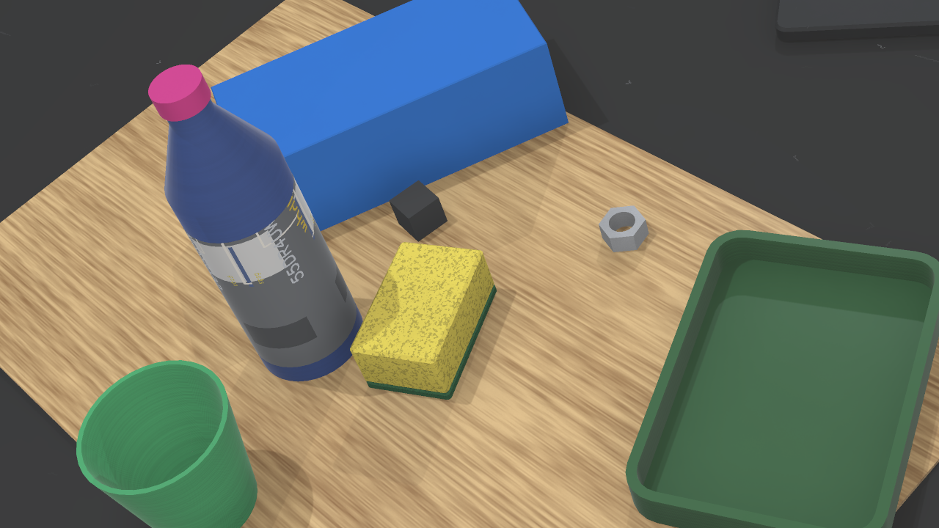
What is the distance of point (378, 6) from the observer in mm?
1128

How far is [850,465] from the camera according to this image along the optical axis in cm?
75.2

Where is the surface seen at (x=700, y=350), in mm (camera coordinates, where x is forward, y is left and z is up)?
(824, -133, -50)

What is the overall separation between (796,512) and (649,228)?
0.742ft

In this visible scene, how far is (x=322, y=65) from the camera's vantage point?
97.2 centimetres

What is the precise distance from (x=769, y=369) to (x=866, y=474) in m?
0.086

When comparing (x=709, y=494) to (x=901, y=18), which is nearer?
(x=709, y=494)

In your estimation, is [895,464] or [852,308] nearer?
[895,464]

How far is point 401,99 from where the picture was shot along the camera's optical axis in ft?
3.043

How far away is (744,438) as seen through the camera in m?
0.779

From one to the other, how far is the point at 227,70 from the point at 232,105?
6.35 inches

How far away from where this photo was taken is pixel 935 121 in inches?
35.51

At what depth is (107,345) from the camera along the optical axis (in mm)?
953

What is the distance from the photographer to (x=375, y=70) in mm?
954

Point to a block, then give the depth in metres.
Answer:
[418,210], 0.929 metres

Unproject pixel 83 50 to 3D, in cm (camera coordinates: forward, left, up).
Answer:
(119.2, 32.2, 17.8)

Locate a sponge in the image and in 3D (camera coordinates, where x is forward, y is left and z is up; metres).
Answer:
[424, 320], at (0.844, 0.027, -0.033)

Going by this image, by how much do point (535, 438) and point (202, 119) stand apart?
0.259 metres
